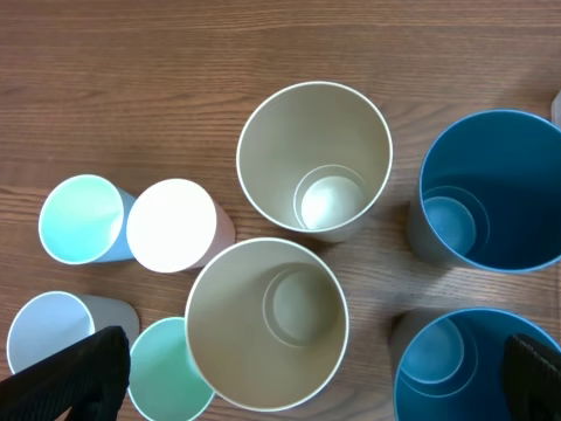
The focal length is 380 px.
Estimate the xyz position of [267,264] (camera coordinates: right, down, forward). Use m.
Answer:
(-0.009, 0.039, 0.274)

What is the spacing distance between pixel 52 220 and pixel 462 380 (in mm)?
374

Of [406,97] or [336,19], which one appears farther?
[336,19]

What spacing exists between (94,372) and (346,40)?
0.407m

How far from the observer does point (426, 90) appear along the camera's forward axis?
379 millimetres

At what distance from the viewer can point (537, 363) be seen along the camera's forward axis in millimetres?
75

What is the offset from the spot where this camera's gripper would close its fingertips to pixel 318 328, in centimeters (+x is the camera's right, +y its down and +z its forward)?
(2.8, 7.7, 26.3)

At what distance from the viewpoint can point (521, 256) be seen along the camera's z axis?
21.9cm

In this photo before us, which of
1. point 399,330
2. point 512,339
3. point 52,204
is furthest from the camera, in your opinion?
point 52,204

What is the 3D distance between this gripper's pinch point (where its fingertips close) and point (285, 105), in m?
0.179

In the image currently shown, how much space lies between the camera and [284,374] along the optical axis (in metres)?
0.253

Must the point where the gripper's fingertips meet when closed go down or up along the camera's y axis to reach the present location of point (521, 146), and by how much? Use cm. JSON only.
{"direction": "up", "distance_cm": 7.3}

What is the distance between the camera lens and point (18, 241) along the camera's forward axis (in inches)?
17.42

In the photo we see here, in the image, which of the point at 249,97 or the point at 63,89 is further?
the point at 63,89

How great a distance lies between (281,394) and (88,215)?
26.1 centimetres

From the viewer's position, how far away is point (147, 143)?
0.433 metres

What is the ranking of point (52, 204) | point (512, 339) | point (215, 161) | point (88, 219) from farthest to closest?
point (215, 161), point (88, 219), point (52, 204), point (512, 339)

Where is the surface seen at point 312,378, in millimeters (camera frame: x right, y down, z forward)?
(19, 97, 219)

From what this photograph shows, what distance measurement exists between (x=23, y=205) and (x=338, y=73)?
0.377 meters

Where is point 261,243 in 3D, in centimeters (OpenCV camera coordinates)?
(-1.0, 1.9, 21.7)

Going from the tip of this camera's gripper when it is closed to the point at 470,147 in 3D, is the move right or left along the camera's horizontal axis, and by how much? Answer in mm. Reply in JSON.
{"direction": "right", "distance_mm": 117}

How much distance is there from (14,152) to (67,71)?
11.1 centimetres

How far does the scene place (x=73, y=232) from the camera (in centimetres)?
36.3

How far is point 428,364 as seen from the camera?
0.314 metres

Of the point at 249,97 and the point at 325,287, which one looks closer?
the point at 325,287

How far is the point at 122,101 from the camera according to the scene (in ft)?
1.477

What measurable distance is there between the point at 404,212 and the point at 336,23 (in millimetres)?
223
